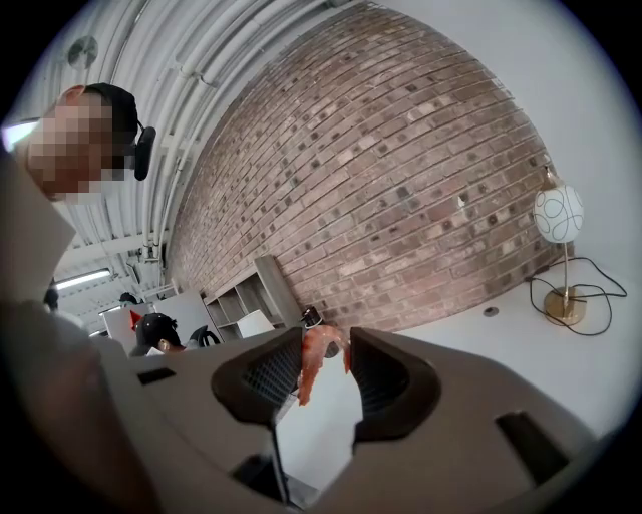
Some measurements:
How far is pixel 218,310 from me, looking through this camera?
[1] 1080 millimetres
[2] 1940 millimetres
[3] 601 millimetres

[1] 1080 millimetres

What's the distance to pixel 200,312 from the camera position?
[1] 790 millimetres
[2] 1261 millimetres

[2] 1261 millimetres

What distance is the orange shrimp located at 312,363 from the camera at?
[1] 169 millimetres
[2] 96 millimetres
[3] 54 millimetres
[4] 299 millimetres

[2] 96 millimetres

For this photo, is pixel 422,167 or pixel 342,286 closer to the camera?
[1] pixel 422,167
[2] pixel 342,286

[1] pixel 422,167

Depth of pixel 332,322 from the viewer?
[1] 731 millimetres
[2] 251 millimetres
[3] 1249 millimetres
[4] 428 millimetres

[1] 731 millimetres

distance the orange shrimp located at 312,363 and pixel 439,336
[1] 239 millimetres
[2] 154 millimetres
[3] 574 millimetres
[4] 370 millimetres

[3] 574 millimetres

